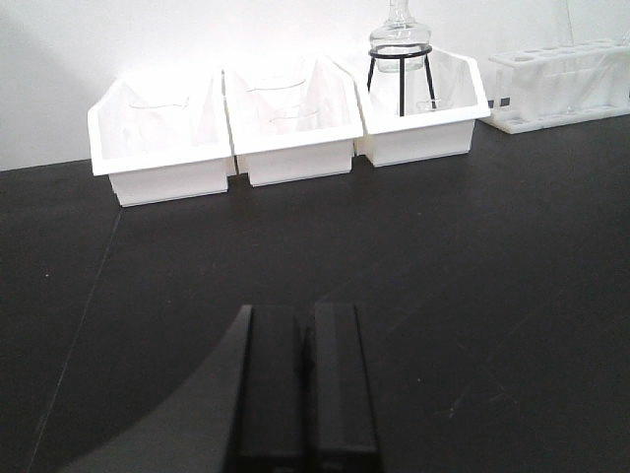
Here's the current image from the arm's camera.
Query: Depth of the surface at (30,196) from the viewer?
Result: 25 inches
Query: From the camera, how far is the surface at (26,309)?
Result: 16 inches
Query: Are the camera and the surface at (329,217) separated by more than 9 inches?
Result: Yes
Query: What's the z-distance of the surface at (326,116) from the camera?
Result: 25 inches
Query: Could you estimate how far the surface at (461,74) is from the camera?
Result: 25 inches
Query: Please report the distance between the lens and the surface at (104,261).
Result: 19 inches
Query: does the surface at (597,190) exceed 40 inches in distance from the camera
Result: No
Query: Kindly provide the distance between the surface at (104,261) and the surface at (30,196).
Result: 10 inches
